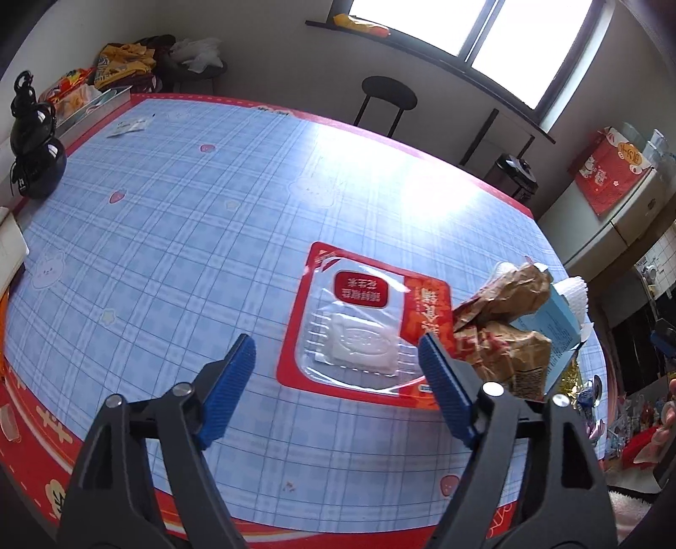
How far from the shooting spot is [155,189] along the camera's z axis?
26.6 centimetres

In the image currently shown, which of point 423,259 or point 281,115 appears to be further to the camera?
point 281,115

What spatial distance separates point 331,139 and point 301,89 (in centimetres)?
84.9

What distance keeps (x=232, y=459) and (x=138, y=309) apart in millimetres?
155

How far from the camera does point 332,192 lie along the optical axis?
13.65 inches

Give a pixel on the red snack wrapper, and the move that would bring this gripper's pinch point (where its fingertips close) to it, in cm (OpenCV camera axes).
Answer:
(363, 321), offset (2.0, 0.4, 6.9)

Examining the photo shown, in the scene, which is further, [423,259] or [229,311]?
[423,259]

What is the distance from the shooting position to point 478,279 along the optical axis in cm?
33.4

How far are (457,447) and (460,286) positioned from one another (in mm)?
201

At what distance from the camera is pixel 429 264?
320 millimetres

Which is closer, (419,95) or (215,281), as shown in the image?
(215,281)

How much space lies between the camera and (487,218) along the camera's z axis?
17.45 inches

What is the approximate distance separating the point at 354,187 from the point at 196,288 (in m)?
0.256

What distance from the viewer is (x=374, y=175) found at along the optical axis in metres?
0.401

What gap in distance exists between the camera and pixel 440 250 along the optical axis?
13.51 inches

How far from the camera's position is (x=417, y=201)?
0.394 metres

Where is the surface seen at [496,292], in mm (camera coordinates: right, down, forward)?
(148, 20, 211)

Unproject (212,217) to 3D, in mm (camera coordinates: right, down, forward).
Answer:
(-143, -61, 268)
